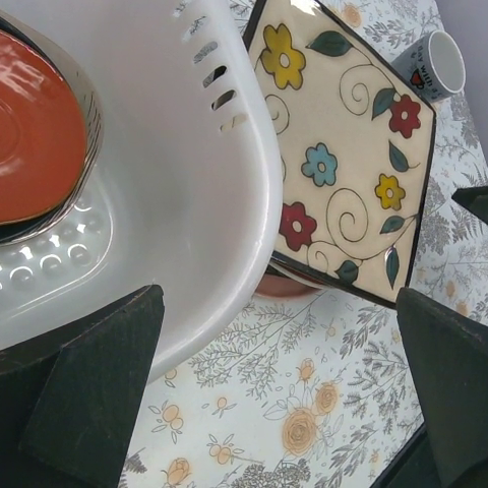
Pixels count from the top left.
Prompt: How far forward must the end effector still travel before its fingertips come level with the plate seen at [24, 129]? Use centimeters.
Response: 12.6 centimeters.

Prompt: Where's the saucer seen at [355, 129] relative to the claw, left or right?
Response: Right.

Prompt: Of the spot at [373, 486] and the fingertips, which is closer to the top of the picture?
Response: The fingertips.

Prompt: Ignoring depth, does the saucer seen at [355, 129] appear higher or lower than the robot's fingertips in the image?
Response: Higher.

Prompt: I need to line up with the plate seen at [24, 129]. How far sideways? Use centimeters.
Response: 15.7 centimeters to the left.

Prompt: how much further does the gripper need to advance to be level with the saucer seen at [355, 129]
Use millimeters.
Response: 216 millimeters.

